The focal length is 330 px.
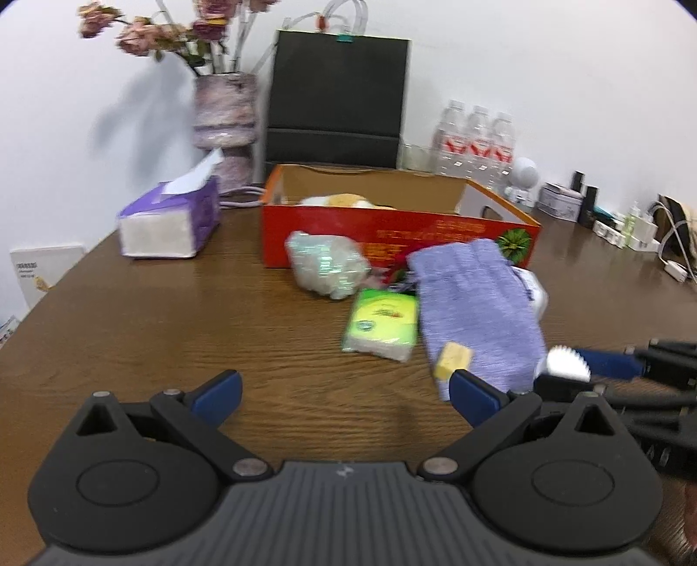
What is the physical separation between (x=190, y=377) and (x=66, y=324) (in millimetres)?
166

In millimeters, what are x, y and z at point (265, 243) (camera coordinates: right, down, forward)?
(-83, -50, 327)

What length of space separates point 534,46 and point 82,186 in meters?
1.236

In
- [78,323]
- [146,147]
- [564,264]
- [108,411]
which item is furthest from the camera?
[146,147]

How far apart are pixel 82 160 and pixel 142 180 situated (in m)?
0.215

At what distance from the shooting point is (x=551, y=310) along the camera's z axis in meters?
0.319

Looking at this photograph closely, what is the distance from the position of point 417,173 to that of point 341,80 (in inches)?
9.00

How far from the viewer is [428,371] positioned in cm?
23.1

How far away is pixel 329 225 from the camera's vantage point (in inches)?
12.67

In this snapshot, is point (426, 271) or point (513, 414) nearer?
point (513, 414)

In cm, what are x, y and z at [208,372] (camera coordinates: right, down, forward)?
(-9.8, 5.7, 21.1)

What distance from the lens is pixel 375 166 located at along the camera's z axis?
59.2 centimetres

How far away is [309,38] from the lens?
18.22 inches

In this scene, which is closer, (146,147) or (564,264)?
(564,264)

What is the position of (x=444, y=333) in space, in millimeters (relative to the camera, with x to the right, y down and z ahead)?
(80, 33, 257)

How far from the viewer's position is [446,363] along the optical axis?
21.8 centimetres

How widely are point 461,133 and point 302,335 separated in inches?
23.86

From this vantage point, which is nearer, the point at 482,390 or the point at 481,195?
the point at 482,390

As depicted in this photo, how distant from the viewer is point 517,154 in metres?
0.702

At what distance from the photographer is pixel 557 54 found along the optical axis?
0.542 metres

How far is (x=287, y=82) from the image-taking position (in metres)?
0.497

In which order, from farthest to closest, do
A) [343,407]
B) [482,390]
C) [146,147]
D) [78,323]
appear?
[146,147]
[78,323]
[343,407]
[482,390]

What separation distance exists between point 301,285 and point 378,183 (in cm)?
30.4
